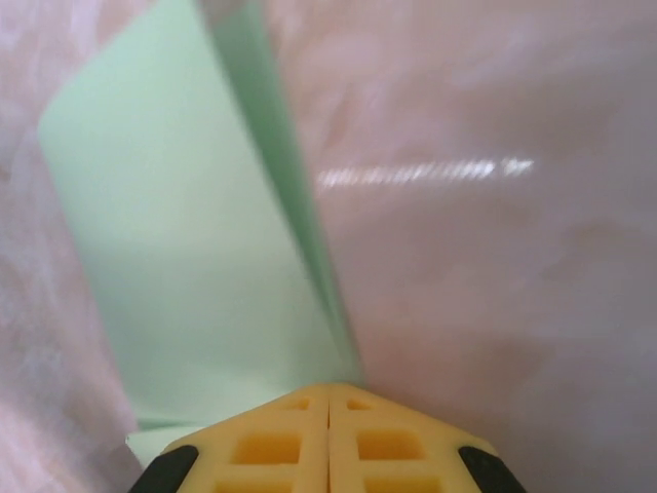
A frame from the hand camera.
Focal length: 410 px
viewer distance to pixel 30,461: 216 millimeters.
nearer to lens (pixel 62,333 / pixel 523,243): Pixel 523,243.
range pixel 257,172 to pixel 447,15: 49 millimeters.
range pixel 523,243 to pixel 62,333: 172 millimeters.
